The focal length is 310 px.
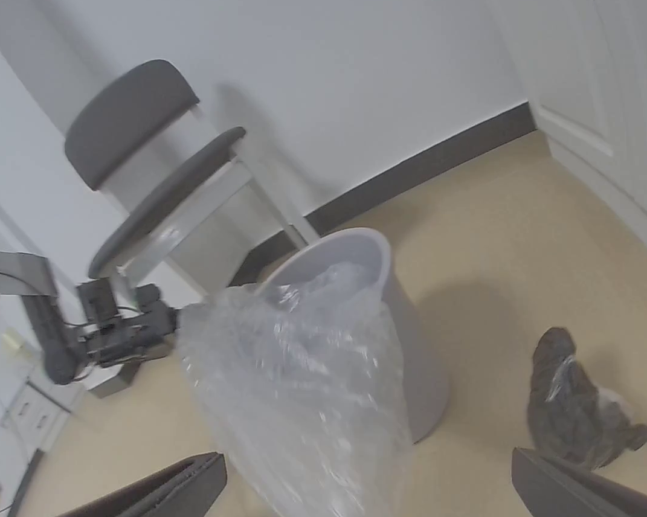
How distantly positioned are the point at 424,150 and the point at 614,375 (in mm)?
812

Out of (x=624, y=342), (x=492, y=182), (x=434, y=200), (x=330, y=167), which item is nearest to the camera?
(x=624, y=342)

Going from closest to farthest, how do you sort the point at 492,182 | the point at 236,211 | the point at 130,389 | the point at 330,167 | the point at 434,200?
the point at 492,182, the point at 434,200, the point at 330,167, the point at 236,211, the point at 130,389

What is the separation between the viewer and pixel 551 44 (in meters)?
0.346

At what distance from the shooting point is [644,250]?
1.075ft

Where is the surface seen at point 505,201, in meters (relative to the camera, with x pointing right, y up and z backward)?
(0.410, 0.140, -0.639)

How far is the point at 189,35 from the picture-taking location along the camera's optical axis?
32.67 inches

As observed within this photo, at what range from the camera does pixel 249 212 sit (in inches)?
45.93

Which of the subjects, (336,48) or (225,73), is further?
(225,73)

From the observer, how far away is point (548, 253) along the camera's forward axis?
0.456m

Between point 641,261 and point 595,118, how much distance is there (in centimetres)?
22.3

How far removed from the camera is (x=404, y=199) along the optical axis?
95.8cm

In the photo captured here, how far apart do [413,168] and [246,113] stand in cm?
55.5

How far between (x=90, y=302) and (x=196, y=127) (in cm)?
77.4

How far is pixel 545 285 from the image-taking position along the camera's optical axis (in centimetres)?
41.6

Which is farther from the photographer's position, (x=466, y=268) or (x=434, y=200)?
(x=434, y=200)

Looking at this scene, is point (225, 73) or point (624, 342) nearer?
point (624, 342)

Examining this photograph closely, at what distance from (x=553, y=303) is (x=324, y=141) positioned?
0.797 m

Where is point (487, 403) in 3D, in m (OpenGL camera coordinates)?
(0.213, -0.187, -0.345)

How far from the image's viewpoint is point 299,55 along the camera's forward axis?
0.827 metres

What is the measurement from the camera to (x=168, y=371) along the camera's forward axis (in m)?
1.133

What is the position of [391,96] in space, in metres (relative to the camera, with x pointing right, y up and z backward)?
(0.186, 0.471, -0.847)

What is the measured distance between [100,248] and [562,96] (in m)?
0.856
